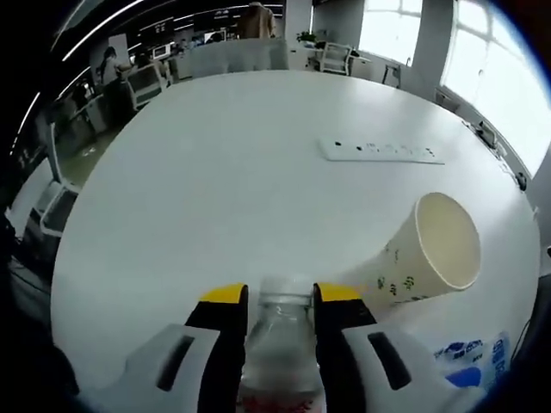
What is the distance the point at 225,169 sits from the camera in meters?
0.210

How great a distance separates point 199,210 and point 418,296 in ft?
0.653

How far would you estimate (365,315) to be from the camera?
0.213 ft

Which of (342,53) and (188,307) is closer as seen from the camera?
(188,307)

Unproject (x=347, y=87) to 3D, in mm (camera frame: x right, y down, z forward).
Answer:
(218, -384, 479)

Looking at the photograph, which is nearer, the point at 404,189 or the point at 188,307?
the point at 188,307

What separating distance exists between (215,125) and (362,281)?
1.015 ft

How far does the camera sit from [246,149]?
235mm

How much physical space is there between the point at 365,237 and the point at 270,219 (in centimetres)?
9.2

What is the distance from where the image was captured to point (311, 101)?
1.164ft

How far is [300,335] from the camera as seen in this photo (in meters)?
0.108

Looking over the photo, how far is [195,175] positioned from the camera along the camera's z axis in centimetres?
20.3

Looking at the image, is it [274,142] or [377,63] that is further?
[377,63]

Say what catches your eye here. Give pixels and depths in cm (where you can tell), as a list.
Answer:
- clear bottle [278, 343]
- paper cup [430, 249]: 10.9 cm
- white table [225, 189]: 19.0 cm
- power strip [381, 151]: 25.0 cm

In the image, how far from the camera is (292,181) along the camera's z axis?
0.200 meters

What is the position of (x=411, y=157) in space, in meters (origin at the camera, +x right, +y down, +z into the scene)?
(0.227, -0.081, 0.251)

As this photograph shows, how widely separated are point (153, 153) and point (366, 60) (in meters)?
3.385

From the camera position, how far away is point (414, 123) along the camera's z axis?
36.2cm
